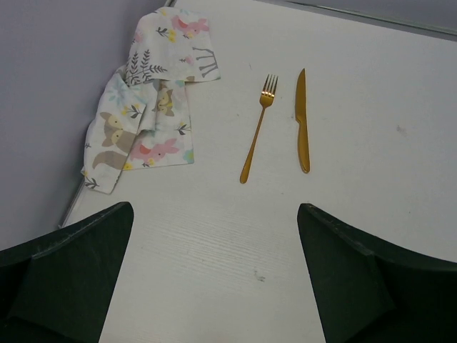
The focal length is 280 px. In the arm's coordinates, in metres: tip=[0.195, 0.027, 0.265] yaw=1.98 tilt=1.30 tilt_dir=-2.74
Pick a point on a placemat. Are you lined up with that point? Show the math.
Placemat: at (146, 107)
Spot straight below the gripper: (215, 263)
Gap right in the image ≈ -0.116 m
Gap up in the image ≈ 0.239 m
Image right, in the arm's axes = (cos(yaw), sin(yaw)) = (cos(1.98), sin(1.98)) = (-0.398, 0.917)
Image up, in the arm's axes = (-sin(yaw), cos(yaw)) = (-0.917, -0.398)
Move = gap right × image right + gap up × image up = -0.116 × (-0.398, 0.917) + 0.239 × (-0.917, -0.398) = (-0.173, -0.201) m
New position = tip + move = (0.195, 0.027) + (-0.173, -0.201) = (0.022, -0.174) m
Length of the move = √((-0.173)² + (-0.201)²) = 0.265 m
Lined up (within 0.02 m)? 0.265 ≥ 0.02, so no
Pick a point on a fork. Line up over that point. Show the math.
Fork: at (257, 130)
Spot straight below the gripper: (215, 263)
Gap right in the image ≈ 0.066 m
Gap up in the image ≈ 0.213 m
Image right, in the arm's axes = (cos(yaw), sin(yaw)) = (cos(1.98), sin(1.98)) = (-0.398, 0.917)
Image up, in the arm's axes = (-sin(yaw), cos(yaw)) = (-0.917, -0.398)
Move = gap right × image right + gap up × image up = 0.066 × (-0.398, 0.917) + 0.213 × (-0.917, -0.398) = (-0.222, -0.024) m
New position = tip + move = (0.195, 0.027) + (-0.222, -0.024) = (-0.027, 0.003) m
Length of the move = √((-0.222)² + (-0.024)²) = 0.223 m
Already lined up (within 0.02 m)? 0.223 ≥ 0.02, so no
